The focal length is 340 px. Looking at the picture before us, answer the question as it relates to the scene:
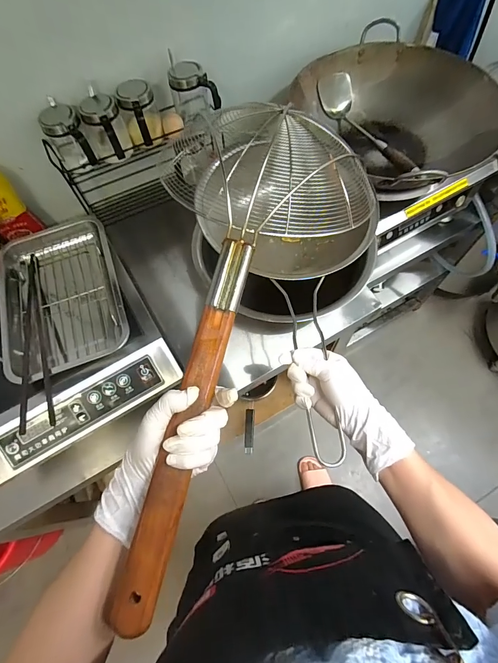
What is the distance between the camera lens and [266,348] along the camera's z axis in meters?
0.900

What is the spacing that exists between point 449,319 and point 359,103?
1007 mm

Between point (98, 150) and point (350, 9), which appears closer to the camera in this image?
point (98, 150)

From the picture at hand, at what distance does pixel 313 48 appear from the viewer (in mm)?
1041

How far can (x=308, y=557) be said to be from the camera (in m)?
0.310

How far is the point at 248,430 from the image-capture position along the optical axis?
116.9 cm

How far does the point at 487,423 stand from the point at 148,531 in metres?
1.440

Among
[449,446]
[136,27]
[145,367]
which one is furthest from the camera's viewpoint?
[449,446]

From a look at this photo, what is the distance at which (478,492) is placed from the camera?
1225mm

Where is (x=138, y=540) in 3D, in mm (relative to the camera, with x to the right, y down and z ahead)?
(-95, 180, 292)

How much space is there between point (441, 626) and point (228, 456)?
43.46 inches

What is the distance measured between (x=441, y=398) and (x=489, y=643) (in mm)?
1286

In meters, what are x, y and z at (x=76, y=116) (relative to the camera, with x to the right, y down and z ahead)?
(-0.332, -0.414, 0.649)

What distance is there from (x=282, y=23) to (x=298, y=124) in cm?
86.6

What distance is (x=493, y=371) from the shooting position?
1354mm

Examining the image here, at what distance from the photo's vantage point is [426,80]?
0.778 metres

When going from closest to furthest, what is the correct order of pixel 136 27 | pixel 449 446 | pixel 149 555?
pixel 149 555 → pixel 136 27 → pixel 449 446

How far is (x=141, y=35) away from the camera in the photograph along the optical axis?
759 millimetres

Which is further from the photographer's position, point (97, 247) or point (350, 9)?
point (350, 9)

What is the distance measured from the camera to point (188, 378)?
1.092ft

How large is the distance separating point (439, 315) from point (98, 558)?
1.560 metres

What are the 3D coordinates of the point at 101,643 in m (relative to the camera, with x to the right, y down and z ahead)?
(-0.128, 0.272, 0.294)

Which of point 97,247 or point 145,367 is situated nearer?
point 145,367
